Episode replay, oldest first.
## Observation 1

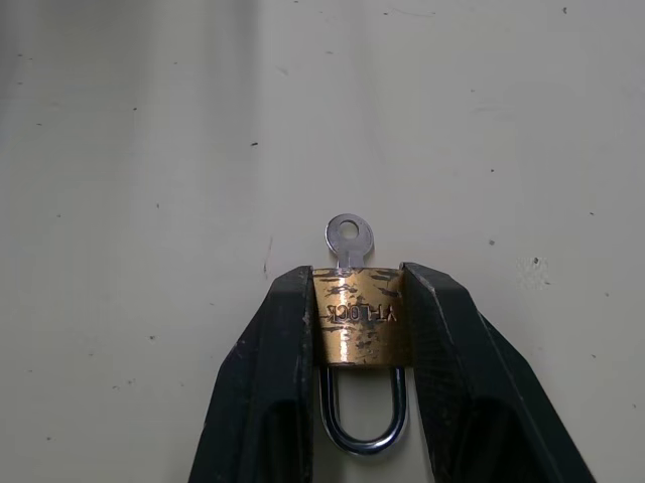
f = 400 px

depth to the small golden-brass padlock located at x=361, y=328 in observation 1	0.090 m.
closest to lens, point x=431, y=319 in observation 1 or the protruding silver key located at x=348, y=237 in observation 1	Point x=431, y=319 in observation 1.
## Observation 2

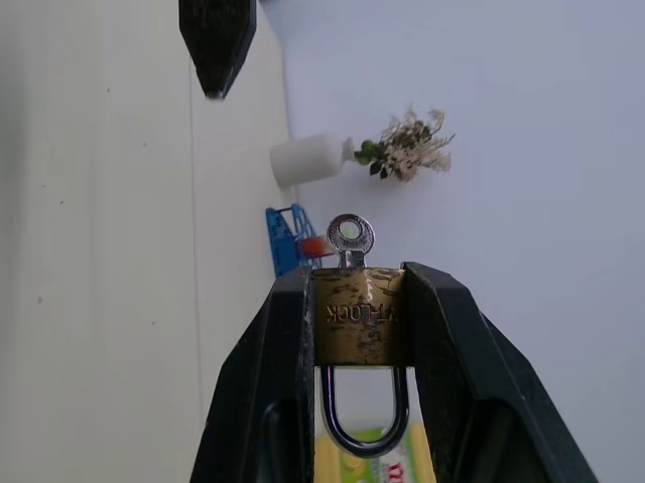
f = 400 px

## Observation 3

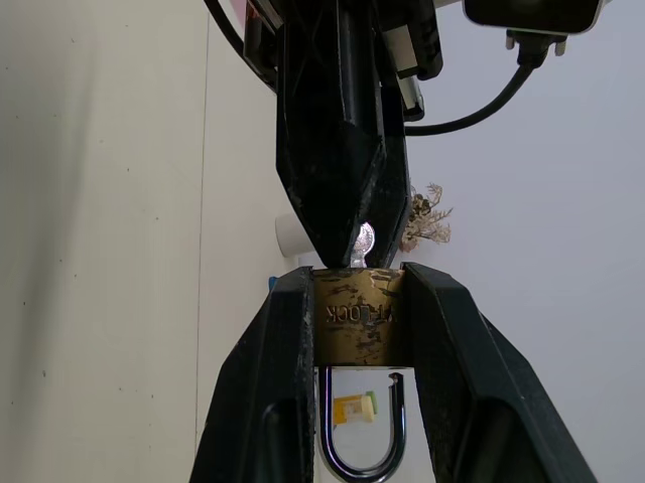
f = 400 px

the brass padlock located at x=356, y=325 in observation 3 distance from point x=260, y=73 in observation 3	0.083 m.
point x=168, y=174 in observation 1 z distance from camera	0.116 m.
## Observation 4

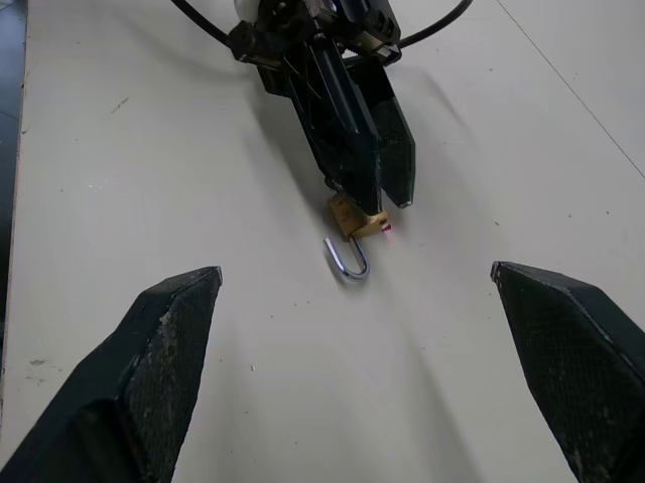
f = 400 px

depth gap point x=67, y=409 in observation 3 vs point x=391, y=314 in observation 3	0.116 m.
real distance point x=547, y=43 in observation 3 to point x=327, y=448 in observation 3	0.140 m.
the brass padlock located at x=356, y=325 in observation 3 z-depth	0.092 m.
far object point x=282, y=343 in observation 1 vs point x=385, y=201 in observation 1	Point x=385, y=201 in observation 1.
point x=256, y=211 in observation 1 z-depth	0.112 m.
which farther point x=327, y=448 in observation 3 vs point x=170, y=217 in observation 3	Point x=170, y=217 in observation 3.
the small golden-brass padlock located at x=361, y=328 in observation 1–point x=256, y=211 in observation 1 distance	0.045 m.
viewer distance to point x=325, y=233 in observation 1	0.112 m.
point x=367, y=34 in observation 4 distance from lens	0.171 m.
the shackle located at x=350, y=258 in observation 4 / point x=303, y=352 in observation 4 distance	0.053 m.
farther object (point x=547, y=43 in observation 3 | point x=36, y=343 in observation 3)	Point x=36, y=343 in observation 3.
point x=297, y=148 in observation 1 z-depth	0.121 m.
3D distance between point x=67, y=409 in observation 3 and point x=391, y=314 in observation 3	0.204 m.
